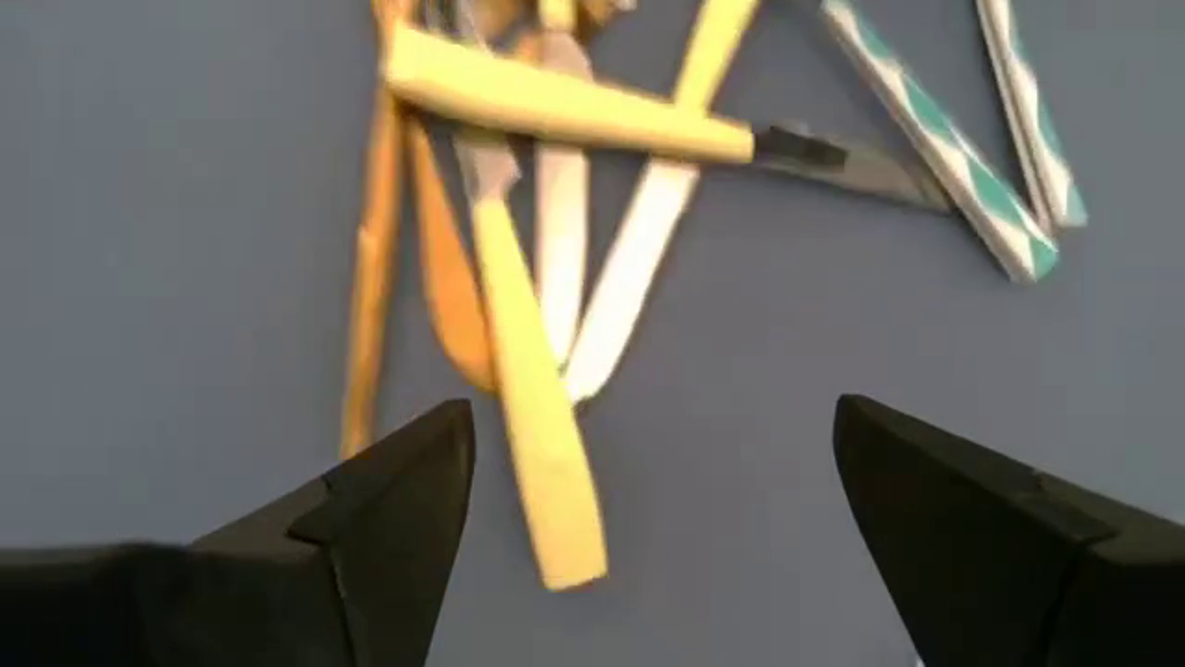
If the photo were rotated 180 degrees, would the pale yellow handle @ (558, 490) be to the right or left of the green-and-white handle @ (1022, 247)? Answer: right
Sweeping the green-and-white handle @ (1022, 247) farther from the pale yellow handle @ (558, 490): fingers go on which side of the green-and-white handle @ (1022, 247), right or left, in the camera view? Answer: left
